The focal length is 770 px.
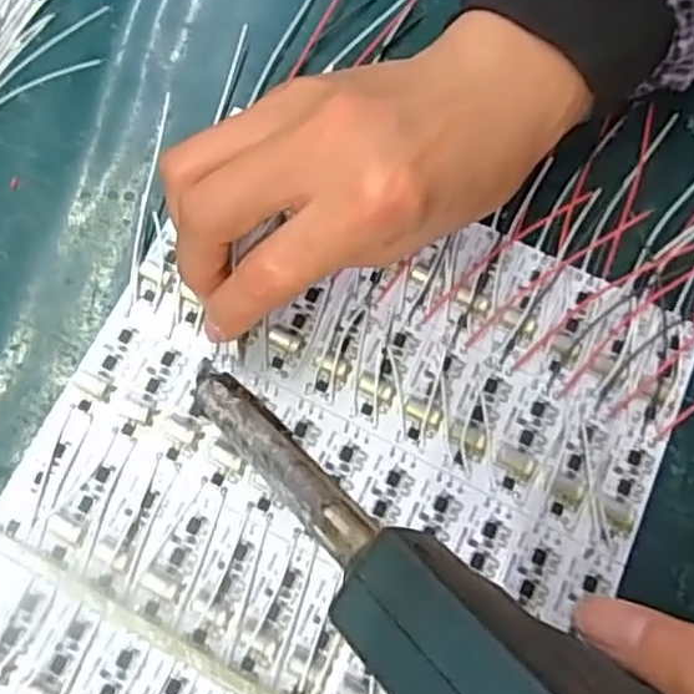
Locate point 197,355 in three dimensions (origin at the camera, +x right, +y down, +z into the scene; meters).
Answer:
(-0.056, 0.002, 0.280)

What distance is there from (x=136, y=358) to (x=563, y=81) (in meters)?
0.17

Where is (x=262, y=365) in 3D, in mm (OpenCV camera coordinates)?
(-32, 6, 283)

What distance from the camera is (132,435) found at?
0.27 m

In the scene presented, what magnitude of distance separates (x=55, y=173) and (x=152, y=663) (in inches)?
7.08

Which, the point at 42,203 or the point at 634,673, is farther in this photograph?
the point at 42,203

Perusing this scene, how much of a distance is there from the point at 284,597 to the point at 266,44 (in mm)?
215

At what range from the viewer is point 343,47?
0.31 m

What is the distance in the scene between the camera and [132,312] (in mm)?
279

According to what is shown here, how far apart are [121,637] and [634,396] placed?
197 millimetres

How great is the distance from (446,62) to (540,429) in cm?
13.3

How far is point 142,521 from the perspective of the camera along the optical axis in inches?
10.38

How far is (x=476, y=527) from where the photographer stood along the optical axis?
0.931 ft

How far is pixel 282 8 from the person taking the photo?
317mm

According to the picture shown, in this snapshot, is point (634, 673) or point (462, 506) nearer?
point (634, 673)

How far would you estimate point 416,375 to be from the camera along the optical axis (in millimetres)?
292

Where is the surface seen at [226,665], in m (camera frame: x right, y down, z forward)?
(-0.041, 0.100, 0.256)

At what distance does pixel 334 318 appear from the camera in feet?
0.95

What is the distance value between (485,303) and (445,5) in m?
0.14

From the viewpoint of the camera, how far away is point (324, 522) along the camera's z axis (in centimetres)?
20.2
